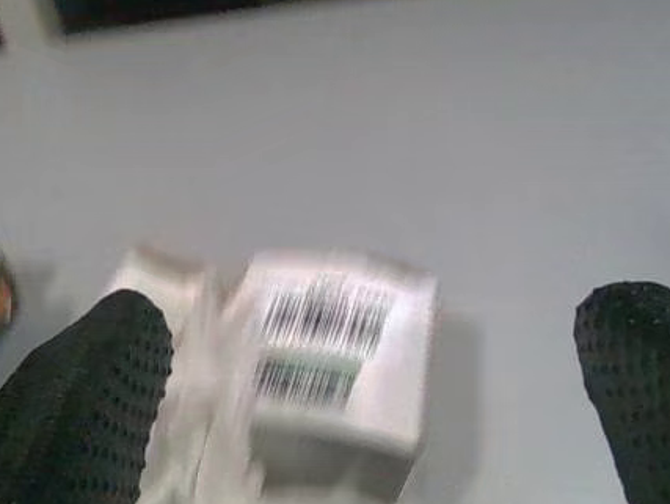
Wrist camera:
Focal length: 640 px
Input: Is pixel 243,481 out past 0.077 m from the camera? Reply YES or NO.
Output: YES
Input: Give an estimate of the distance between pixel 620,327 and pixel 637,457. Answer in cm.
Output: 1.8 cm
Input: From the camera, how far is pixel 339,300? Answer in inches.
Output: 7.1 in
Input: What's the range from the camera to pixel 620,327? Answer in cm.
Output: 9.0 cm
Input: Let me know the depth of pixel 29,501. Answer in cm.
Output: 5.8 cm
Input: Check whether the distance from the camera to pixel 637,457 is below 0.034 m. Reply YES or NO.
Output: NO
